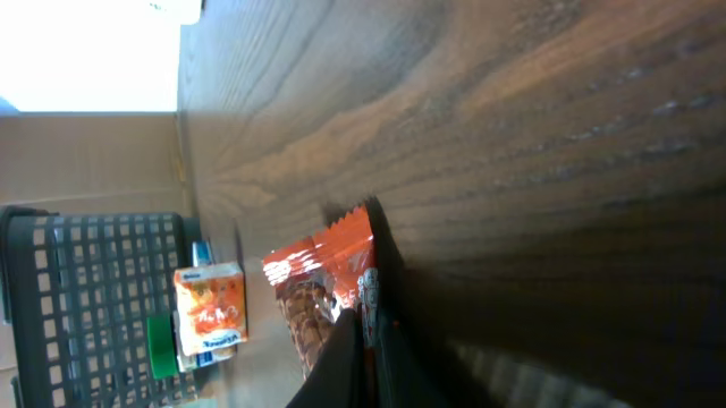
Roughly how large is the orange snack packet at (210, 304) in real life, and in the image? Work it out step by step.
True size ≈ 7.0 cm
Opposite edges: (208, 266), (214, 348)
Apparent size = √((214 − 208)² + (348 − 266)²) = 82 px
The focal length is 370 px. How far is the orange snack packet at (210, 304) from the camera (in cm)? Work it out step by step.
Depth = focal length × true size ÷ apparent size = 370 × 7.0 ÷ 82 = 31.6 cm
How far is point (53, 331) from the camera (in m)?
0.556
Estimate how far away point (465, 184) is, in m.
0.070
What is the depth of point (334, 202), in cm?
12.5
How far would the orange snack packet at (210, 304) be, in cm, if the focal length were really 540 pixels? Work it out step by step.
Depth = focal length × true size ÷ apparent size = 540 × 7.0 ÷ 82 = 46.1 cm
